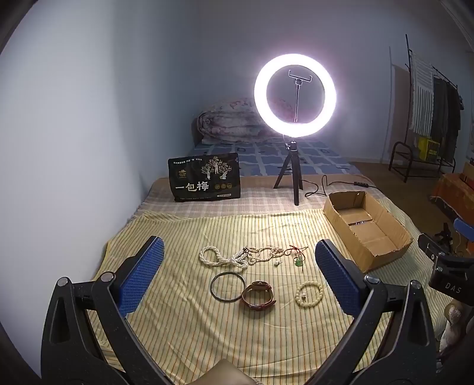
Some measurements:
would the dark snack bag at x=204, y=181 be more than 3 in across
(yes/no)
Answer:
yes
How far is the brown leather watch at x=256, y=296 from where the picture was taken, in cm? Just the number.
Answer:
30.4
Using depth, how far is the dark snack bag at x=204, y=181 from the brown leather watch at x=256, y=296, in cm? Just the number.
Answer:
39.9
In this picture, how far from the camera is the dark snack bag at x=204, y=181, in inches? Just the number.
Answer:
23.5
